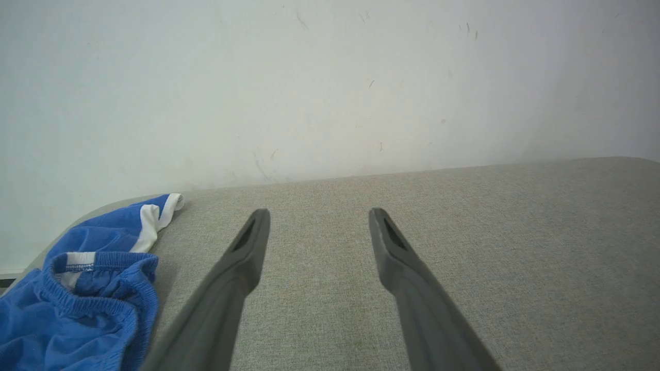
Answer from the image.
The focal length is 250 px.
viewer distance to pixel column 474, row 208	32.2 centimeters.
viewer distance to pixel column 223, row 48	40.9 centimeters.
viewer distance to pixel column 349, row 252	28.2 centimeters.
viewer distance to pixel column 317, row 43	41.9 centimeters.
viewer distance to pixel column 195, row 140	50.9 centimeters.
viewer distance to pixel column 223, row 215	36.9 centimeters.
